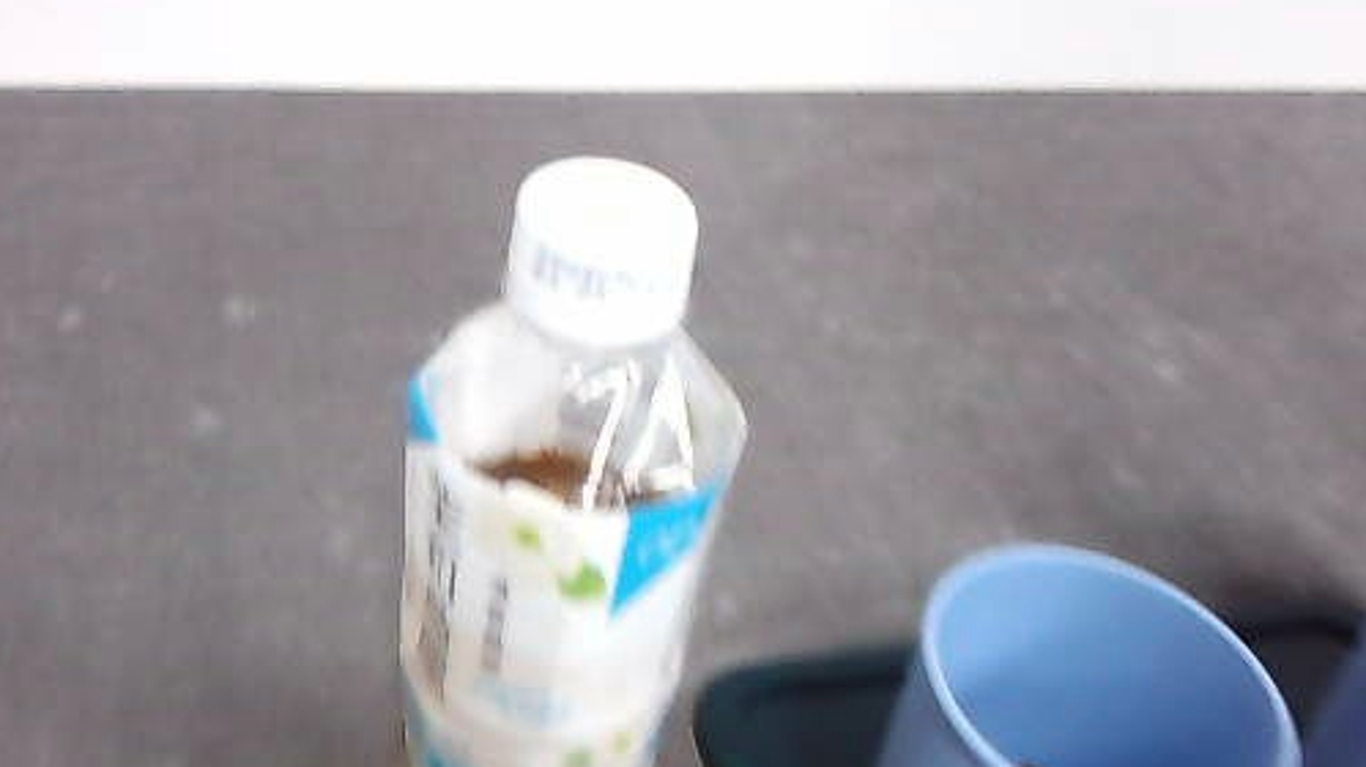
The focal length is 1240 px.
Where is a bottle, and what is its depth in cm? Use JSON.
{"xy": [573, 431], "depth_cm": 20.8}
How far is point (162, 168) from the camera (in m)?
0.568
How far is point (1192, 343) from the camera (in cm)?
58.0
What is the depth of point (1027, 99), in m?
0.745
